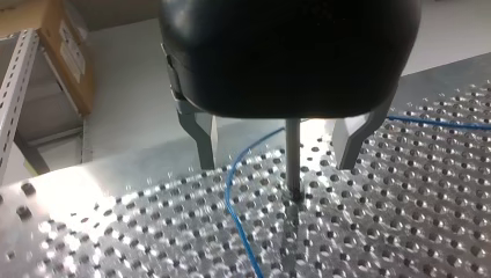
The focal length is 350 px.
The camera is 24.7 cm above the table.
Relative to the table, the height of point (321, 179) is 0.0 cm.
